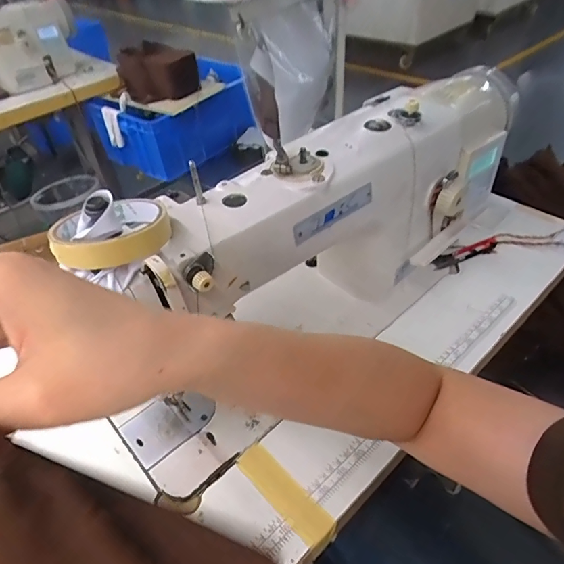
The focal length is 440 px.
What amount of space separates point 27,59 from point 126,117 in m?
0.424

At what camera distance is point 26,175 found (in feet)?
4.921

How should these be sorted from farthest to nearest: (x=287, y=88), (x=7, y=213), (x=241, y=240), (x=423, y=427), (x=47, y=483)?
(x=7, y=213) → (x=287, y=88) → (x=241, y=240) → (x=423, y=427) → (x=47, y=483)

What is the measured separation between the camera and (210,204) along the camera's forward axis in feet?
1.244

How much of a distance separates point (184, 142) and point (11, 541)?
56.82 inches

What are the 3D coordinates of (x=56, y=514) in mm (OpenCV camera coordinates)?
(-76, 78, 148)

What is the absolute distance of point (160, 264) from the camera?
0.293 m

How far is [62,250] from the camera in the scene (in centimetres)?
30.2

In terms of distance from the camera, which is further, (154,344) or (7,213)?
(7,213)

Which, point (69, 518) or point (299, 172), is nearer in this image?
point (69, 518)

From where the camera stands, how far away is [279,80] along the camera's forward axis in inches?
26.18

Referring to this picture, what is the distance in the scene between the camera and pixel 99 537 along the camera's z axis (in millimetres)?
160

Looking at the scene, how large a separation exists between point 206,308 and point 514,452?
243 mm

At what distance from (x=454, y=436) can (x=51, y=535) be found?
0.237 metres

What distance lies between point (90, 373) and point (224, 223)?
0.223 metres

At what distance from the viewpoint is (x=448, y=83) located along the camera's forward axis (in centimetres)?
53.4

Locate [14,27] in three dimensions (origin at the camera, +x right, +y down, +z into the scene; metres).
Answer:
(-0.851, -0.810, 1.395)

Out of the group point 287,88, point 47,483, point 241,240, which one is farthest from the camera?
point 287,88

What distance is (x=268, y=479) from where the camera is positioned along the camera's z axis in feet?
1.390

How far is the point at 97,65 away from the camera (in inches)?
63.20

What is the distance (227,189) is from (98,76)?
56.33 inches

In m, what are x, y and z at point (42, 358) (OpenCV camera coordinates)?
(-0.083, 0.027, 0.152)

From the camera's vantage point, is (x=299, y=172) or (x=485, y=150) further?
(x=485, y=150)
